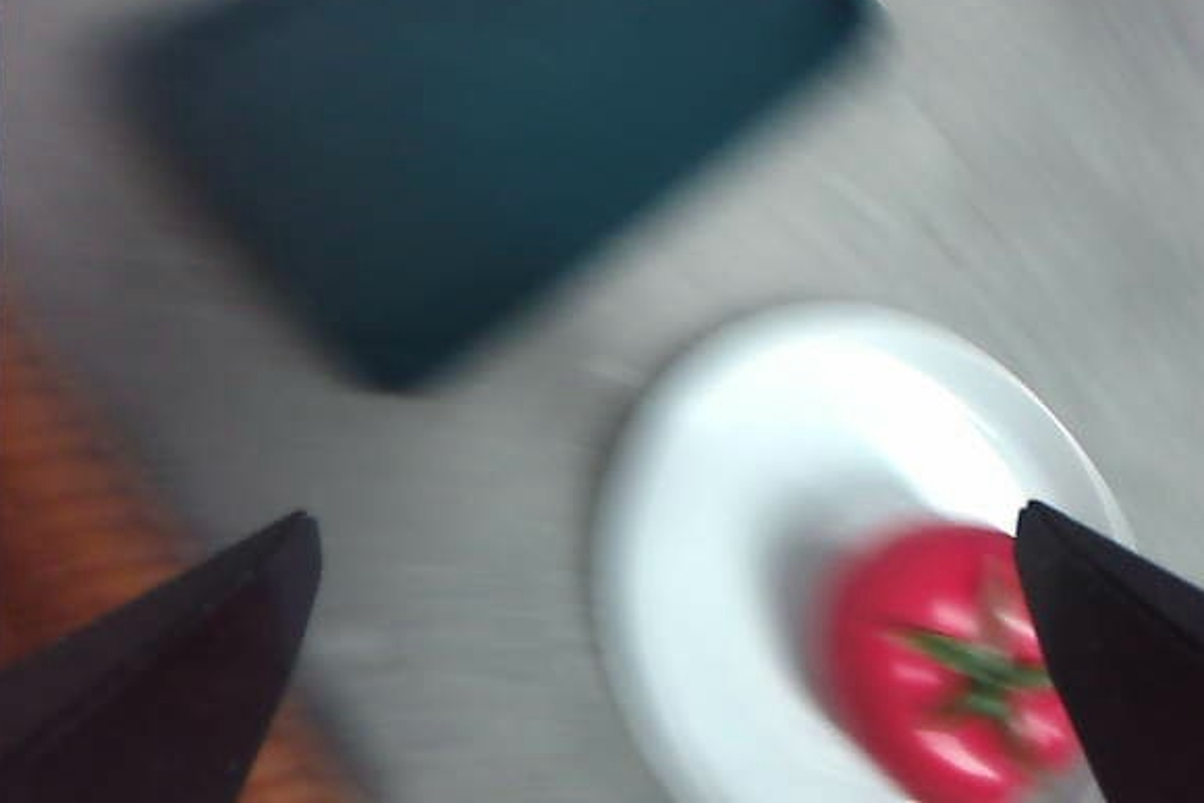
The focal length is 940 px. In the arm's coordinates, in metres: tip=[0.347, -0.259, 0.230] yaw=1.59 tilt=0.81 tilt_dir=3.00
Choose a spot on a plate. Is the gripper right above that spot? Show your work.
Plate: pixel (814, 428)
Spot straight below the gripper: (575, 660)
Offset right in the picture ≈ 0.084 m
Offset up in the picture ≈ 0.079 m
Picture right, in the arm's axes = (cos(yaw), sin(yaw)) = (cos(1.59), sin(1.59)) = (-0.019, 1.000)
Picture up, in the arm's axes = (-sin(yaw), cos(yaw)) = (-1.000, -0.019)
Move = offset right * picture right + offset up * picture up = 0.084 * (-0.019, 1.000) + 0.079 * (-1.000, -0.019) = (-0.081, 0.082) m
Target = tip + move = (0.347, -0.259) + (-0.081, 0.082) = (0.266, -0.177) m
Length of the move = sqrt((-0.081)^2 + 0.082^2) = 0.115 m
Lined up (within 0.02 m)? 0.115 >= 0.02, so no
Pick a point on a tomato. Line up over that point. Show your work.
Tomato: pixel (939, 683)
Spot straight below the gripper: (575, 660)
Offset right in the picture ≈ 0.098 m
Offset up in the picture ≈ -0.010 m
Picture right, in the arm's axes = (cos(yaw), sin(yaw)) = (cos(1.59), sin(1.59)) = (-0.019, 1.000)
Picture up, in the arm's axes = (-sin(yaw), cos(yaw)) = (-1.000, -0.019)
Move = offset right * picture right + offset up * picture up = 0.098 * (-0.019, 1.000) + (-0.010) * (-1.000, -0.019) = (0.008, 0.098) m
Target = tip + move = (0.347, -0.259) + (0.008, 0.098) = (0.355, -0.161) m
Length of the move = sqrt(0.008^2 + 0.098^2) = 0.098 m
Lined up already (within 0.02 m)? 0.098 >= 0.02, so no
